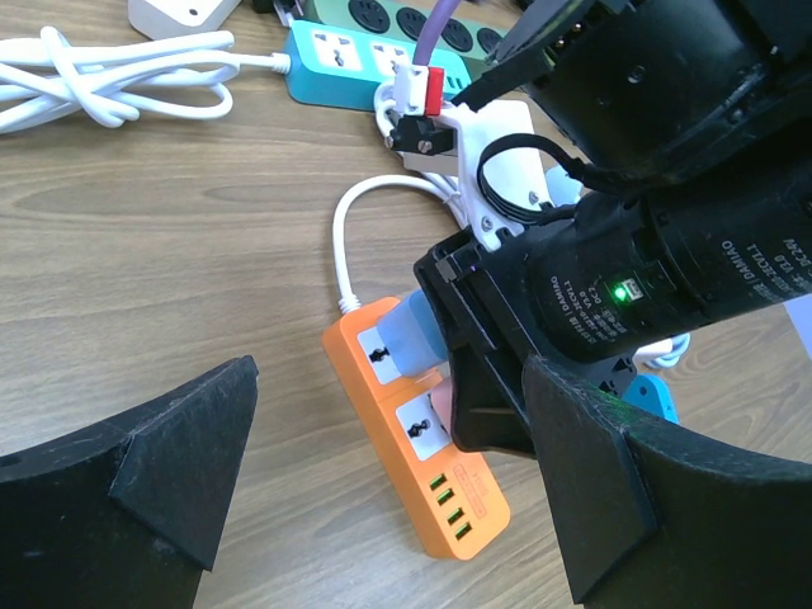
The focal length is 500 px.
Is the teal power strip located at (x=339, y=66) to your left, gripper-wise?
=> Yes.
How far is it from the fingertips to the orange power strip located at (x=447, y=487)? Reply in plain English.
=> The gap from the gripper tips to the orange power strip located at (x=447, y=487) is around 16.4cm.
At what distance from the camera does the teal power strip located at (x=339, y=66) appear? Reply in plain English.
=> Along the camera's viewing axis, the teal power strip located at (x=339, y=66) is 36.0cm out.
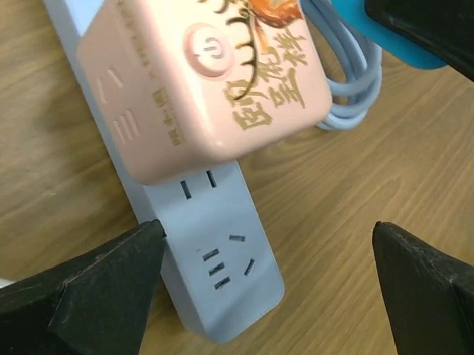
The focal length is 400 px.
Is the pale blue power strip located at (x=219, y=272) to your left, gripper-wise?
=> Yes.
At what distance from the camera does the pale blue power strip located at (x=219, y=272) appear? Reply in plain English.
=> Along the camera's viewing axis, the pale blue power strip located at (x=219, y=272) is 16.1cm out.
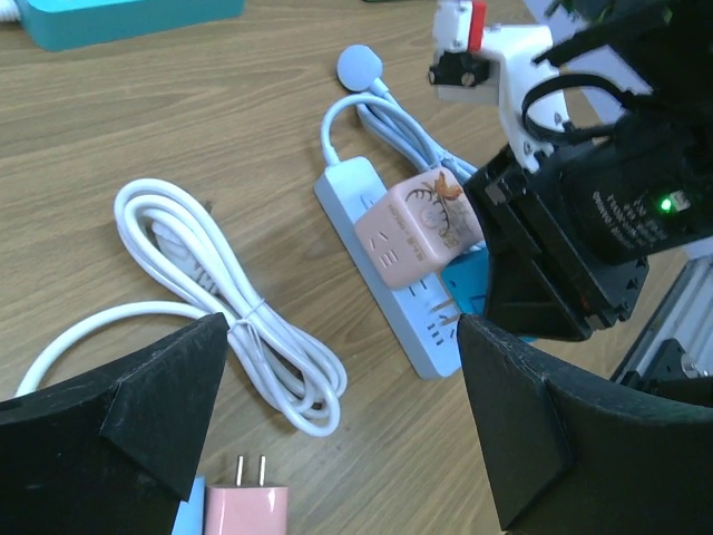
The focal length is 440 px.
Is the blue block located at (x=60, y=25) to your left, gripper-wise?
=> Yes.
At what distance from the camera does the blue block located at (x=60, y=25) appear? Reply in plain English.
=> Along the camera's viewing axis, the blue block located at (x=60, y=25) is 26.4cm out.
